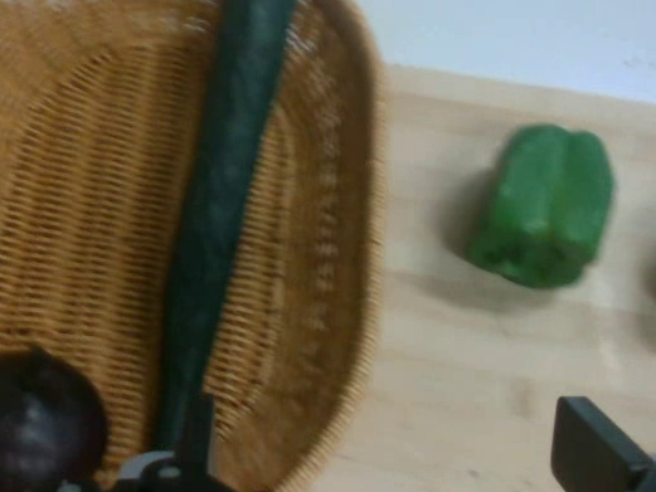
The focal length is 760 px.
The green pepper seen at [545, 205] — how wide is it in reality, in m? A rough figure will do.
0.06 meters
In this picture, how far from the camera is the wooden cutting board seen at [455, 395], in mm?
420 millimeters
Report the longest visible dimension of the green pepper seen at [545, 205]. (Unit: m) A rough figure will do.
0.09 meters
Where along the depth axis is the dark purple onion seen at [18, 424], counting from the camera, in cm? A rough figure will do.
36 centimeters
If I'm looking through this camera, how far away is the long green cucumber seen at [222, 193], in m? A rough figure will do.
0.38 meters
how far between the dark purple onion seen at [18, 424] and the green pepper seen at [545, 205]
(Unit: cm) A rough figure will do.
28 centimeters
